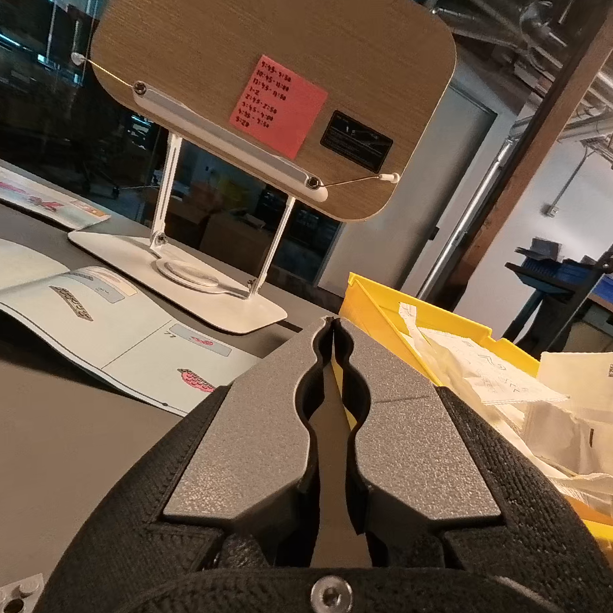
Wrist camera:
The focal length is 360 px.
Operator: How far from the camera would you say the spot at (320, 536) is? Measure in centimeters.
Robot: I'd say 18.0 centimeters.
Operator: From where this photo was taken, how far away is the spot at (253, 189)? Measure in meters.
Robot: Around 4.709 meters.
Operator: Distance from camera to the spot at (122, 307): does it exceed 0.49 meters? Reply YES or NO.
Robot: NO
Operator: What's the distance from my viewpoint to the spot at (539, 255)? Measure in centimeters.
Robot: The camera is 217.0 centimeters from the spot at (539, 255).
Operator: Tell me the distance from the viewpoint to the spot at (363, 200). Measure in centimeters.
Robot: Approximately 40.0 centimeters.
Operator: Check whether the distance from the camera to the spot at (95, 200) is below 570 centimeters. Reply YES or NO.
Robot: YES
